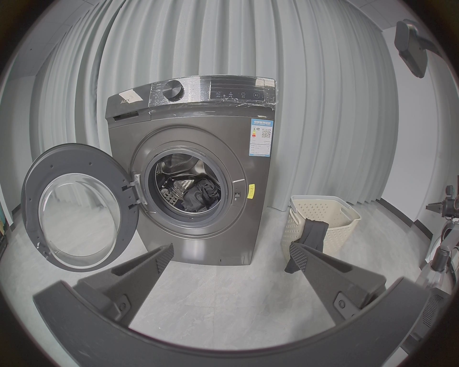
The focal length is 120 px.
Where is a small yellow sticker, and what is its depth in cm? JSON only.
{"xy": [252, 185], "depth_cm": 41.0}
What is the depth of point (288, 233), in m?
0.62
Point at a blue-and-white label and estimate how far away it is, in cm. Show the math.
Position in the image: (260, 128)
Endpoints: (259, 156), (262, 119)
Span in the image = sqrt((262 - 259)^2 + (156 - 119)^2) = 37 px
Real span: about 11.0 cm
Depth = focal length * real span / span in the image = 120 * 11.0 / 37 = 35.7 cm
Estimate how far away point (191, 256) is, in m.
0.57
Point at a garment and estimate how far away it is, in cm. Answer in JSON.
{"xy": [199, 196], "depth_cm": 58.3}
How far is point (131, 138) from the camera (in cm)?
34.7
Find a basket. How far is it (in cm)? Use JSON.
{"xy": [341, 217], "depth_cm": 58.4}
